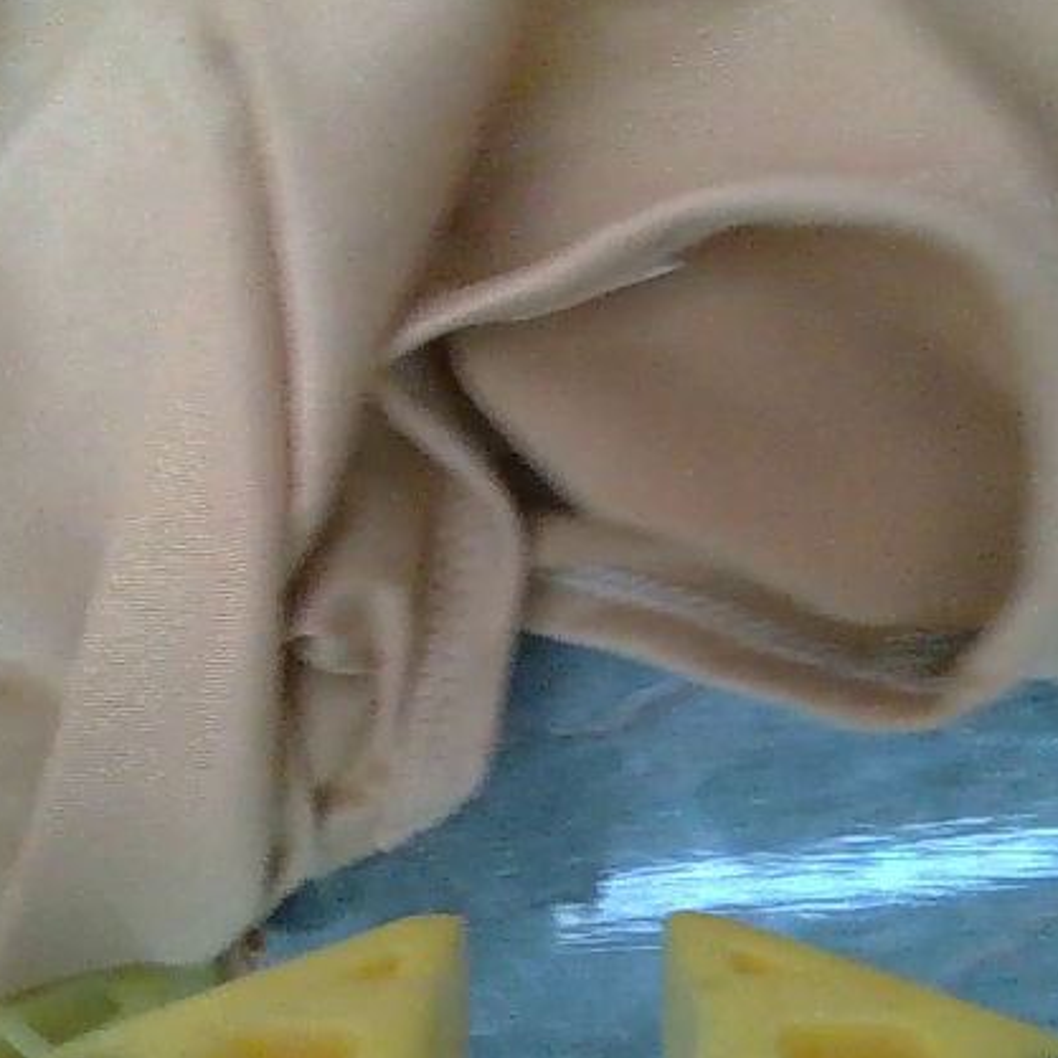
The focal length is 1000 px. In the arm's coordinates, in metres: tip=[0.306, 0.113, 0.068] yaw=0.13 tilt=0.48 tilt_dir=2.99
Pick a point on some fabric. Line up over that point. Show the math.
Fabric: at (232, 353)
Where the gripper would land: (732, 732)
Gap right in the picture ≈ -0.050 m
Gap up in the picture ≈ 0.052 m
Picture right, in the arm's axes = (cos(yaw), sin(yaw)) = (cos(0.13), sin(0.13)) = (0.992, 0.130)
Picture up, in the arm's axes = (-sin(yaw), cos(yaw)) = (-0.130, 0.992)
Move = gap right × picture right + gap up × picture up = -0.050 × (0.992, 0.130) + 0.052 × (-0.130, 0.992) = (-0.056, 0.045) m
Target = tip + move = (0.306, 0.113) + (-0.056, 0.045) = (0.250, 0.158) m
Distance to move = √((-0.056)² + 0.045²) = 0.072 m
Lined up before moving (within 0.02 m)? 0.072 ≥ 0.02, so no
